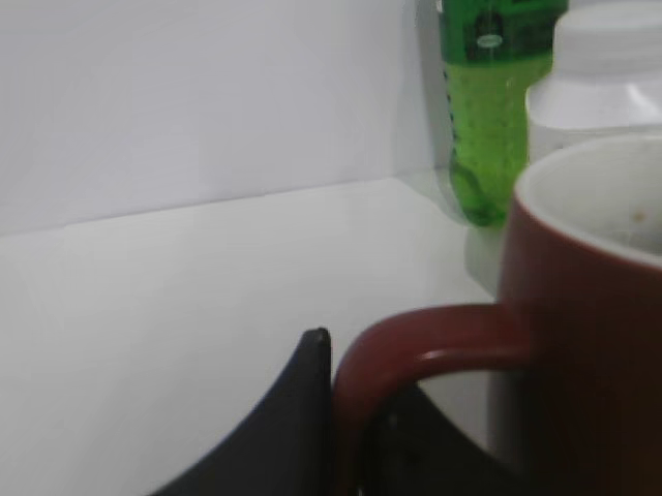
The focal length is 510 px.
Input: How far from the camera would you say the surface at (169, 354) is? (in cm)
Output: around 25.0 centimetres
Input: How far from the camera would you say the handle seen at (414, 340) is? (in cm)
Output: around 8.1 centimetres
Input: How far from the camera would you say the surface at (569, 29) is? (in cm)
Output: around 17.5 centimetres
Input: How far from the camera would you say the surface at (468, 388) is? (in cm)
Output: around 20.2 centimetres
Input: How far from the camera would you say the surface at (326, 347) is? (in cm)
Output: around 10.7 centimetres
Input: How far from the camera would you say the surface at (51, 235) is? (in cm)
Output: around 39.7 centimetres
